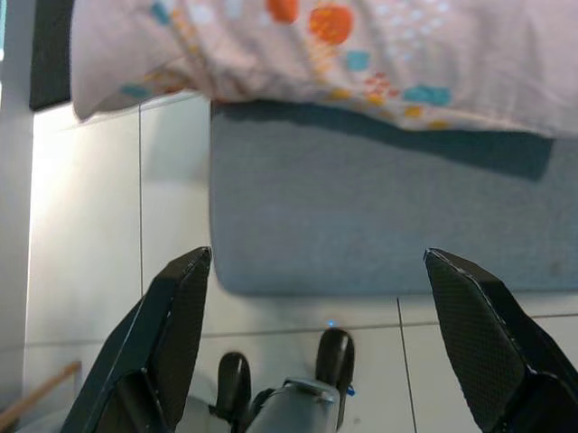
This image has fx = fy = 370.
Find the depth of the spot at (496, 402).
a. 161 mm
b. 77 mm

b. 77 mm

distance camera the spot at (349, 370)
a. 717 mm
b. 2657 mm
c. 1380 mm

a. 717 mm

Find the depth of the spot at (343, 49).
a. 299 mm
b. 187 mm

a. 299 mm

Q: distance between the spot at (496, 402) and the spot at (343, 49)?
a. 172 mm
b. 282 mm
c. 105 mm

b. 282 mm

How far is the spot at (413, 373) located from the spot at (321, 149)?
a. 283 mm
b. 155 mm
c. 515 mm

c. 515 mm

Please identify which of the spot at (413, 373) and the spot at (39, 147) is nearest the camera.
a. the spot at (413, 373)
b. the spot at (39, 147)

a. the spot at (413, 373)

Depth estimate for the spot at (48, 382), please.
a. 2076 mm
b. 1376 mm
c. 604 mm
d. 911 mm

d. 911 mm

Does the spot at (321, 149) fall at a range of less than 900 mm from the camera?
a. Yes
b. No

a. Yes

